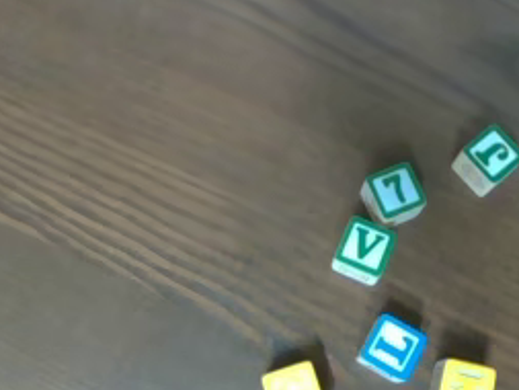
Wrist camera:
Prompt: Pulling a string tight with the blue cube seen at (396, 343) as the anchor and the yellow cube seen at (292, 388) as the far end, which way does it stretch in the image, right or left?
(A) left
(B) right
Response: A

Prompt: In this photo, which edge of the blue cube seen at (396, 343) faces toward the yellow cube seen at (292, 388): left or right?
(A) left
(B) right
Response: A

